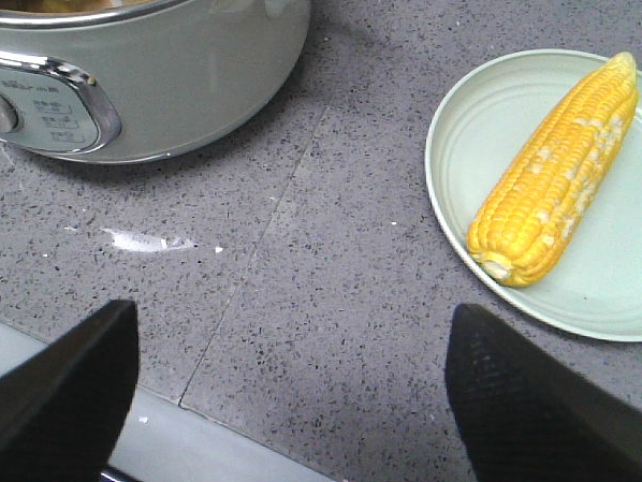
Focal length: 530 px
> Test item: indicate whether the green plate is located left or right of the gripper.
Right.
> In this image, how far are the gripper's fingertips from the corn at pixel column 521, row 230?
7.9 inches.
> Is the pot still farther away than 4.3 inches along the line the tool tip is pointing?
Yes.
> In which lateral direction, left or right, does the pot sit relative to the gripper?
Left.
